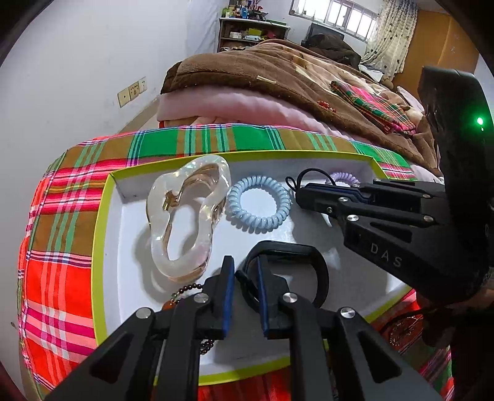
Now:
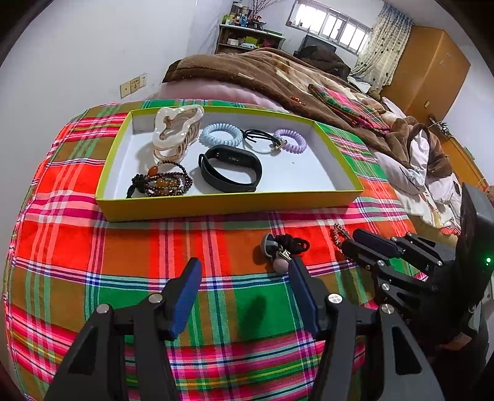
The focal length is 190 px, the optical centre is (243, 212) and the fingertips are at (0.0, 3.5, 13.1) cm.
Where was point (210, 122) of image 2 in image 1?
[238, 177]
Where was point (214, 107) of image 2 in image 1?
[242, 151]
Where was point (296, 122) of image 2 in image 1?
[350, 160]
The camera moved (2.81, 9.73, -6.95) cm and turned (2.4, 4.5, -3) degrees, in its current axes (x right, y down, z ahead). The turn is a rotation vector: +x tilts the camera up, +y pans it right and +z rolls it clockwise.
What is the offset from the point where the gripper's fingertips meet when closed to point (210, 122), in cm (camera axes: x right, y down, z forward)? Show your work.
In image 1: (238, 177)
Lens distortion: too large to triangulate
Depth: about 23.7 cm
Right of the camera: about -4.6 cm
Down from the camera: about -12.3 cm
Offset = (right, down, depth) - fingertips = (-4.6, -12.3, 23.7) - (0.0, 3.5, 13.1) = (-4.6, -15.8, 10.6) cm
Would the fingertips close on that exact spot? no
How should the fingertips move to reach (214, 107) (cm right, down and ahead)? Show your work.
In image 1: (242, 151)
Lens distortion: too large to triangulate
Depth: about 22.5 cm
Right of the camera: about -3.9 cm
Down from the camera: about -14.1 cm
Offset = (right, down, depth) - fingertips = (-3.9, -14.1, 22.5) - (0.0, 3.5, 13.1) = (-3.9, -17.6, 9.4) cm
Would the fingertips close on that exact spot? no
